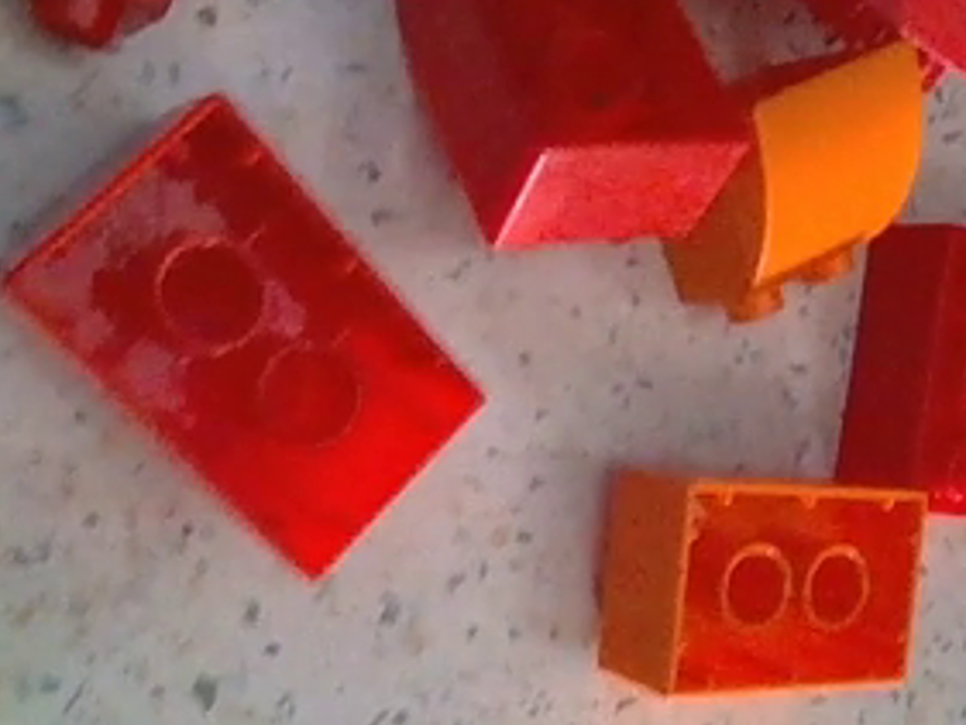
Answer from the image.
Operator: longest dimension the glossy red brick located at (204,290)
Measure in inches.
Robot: The longest visible dimension of the glossy red brick located at (204,290) is 1.8in.
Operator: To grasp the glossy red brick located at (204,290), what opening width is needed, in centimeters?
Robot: Side to side, the width of the glossy red brick located at (204,290) is about 3.0cm.
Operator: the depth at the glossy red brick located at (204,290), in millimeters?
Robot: Seen from the camera, the glossy red brick located at (204,290) lies at a depth of 148mm.
